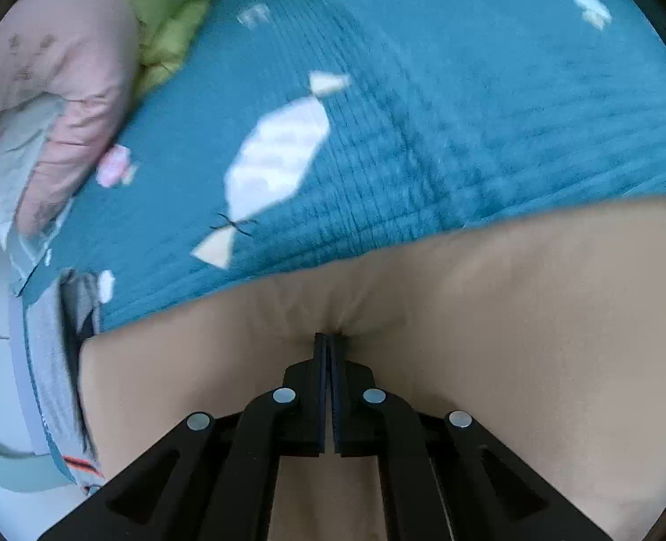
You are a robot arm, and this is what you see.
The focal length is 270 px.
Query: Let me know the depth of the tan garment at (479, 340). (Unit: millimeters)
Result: About 105 millimeters.
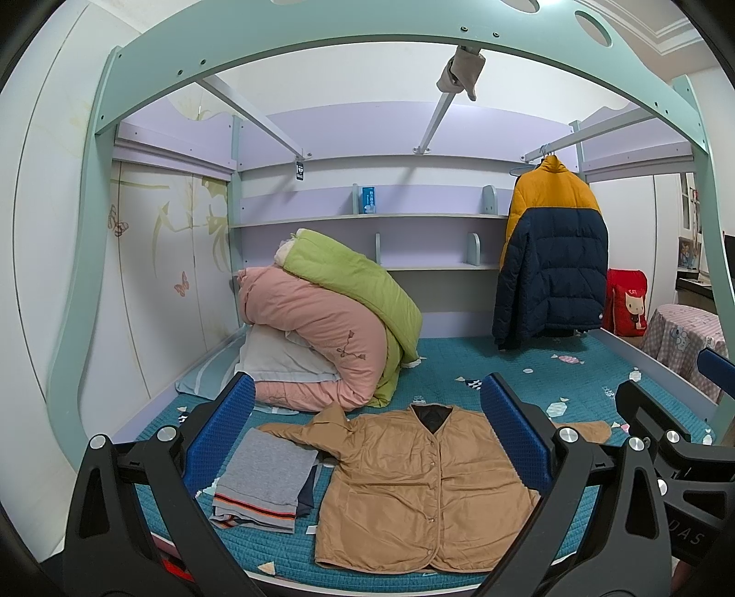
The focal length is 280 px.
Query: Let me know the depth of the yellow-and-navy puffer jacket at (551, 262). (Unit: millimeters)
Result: About 973 millimeters.
